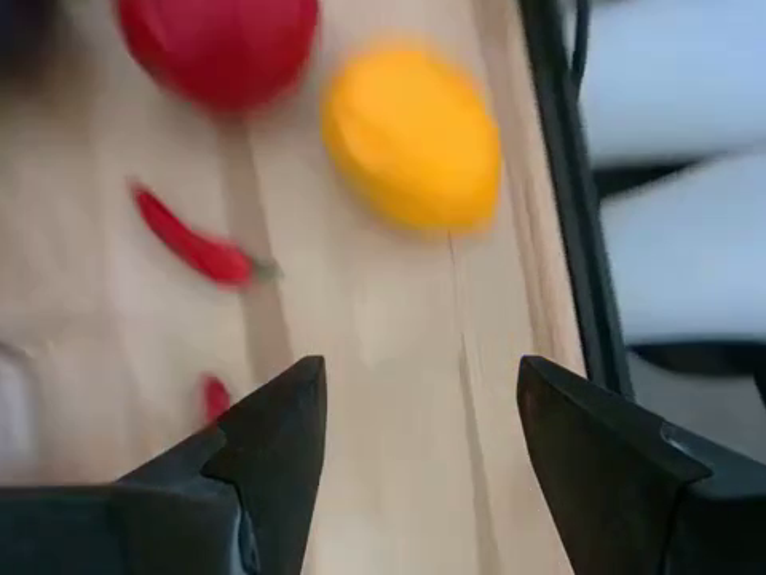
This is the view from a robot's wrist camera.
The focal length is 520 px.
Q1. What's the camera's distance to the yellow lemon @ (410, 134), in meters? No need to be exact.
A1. 0.17 meters.

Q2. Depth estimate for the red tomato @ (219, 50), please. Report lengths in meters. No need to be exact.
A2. 0.16 meters from the camera.

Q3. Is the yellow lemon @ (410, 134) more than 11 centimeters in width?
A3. nope

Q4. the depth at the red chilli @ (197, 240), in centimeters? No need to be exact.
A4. Somewhere near 19 centimeters.

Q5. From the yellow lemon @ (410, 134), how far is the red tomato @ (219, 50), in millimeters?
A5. They're about 64 millimeters apart.

